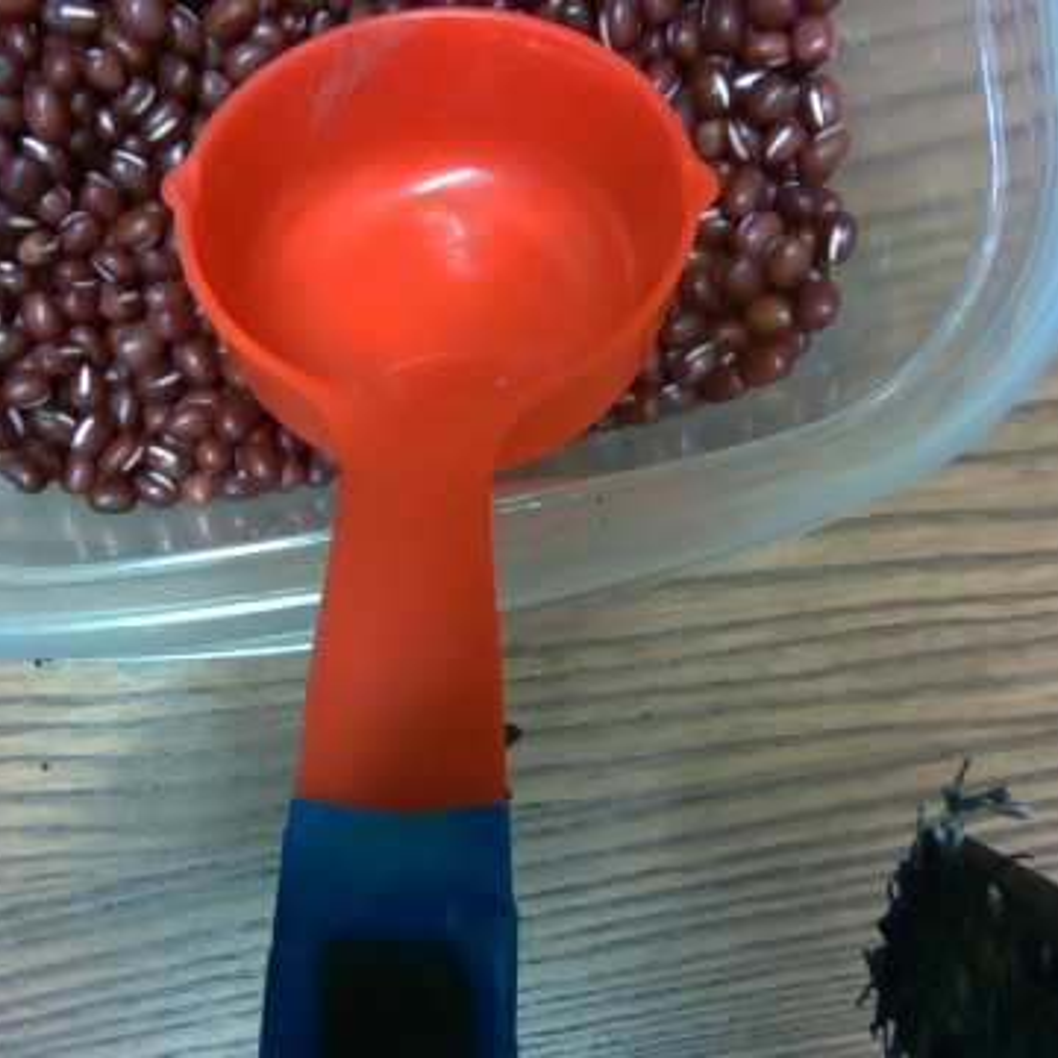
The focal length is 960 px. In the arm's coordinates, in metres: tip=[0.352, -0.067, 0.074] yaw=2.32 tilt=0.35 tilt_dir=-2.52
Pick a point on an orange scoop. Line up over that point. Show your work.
Orange scoop: at (442, 186)
Where the gripper would land: (437, 874)
Gap right in the image ≈ 0.002 m
Gap up in the image ≈ 0.079 m
Image right, in the arm's axes = (cos(yaw), sin(yaw)) = (cos(2.32), sin(2.32)) = (-0.681, 0.732)
Image up, in the arm's axes = (-sin(yaw), cos(yaw)) = (-0.732, -0.681)
Move = gap right * image right + gap up * image up = 0.002 * (-0.681, 0.732) + 0.079 * (-0.732, -0.681) = (-0.059, -0.052) m
Goal = tip + move = (0.352, -0.067) + (-0.059, -0.052) = (0.293, -0.119) m
Length of the move = sqrt((-0.059)^2 + (-0.052)^2) = 0.079 m
Lined up before the move (within 0.02 m)? 0.079 >= 0.02, so no
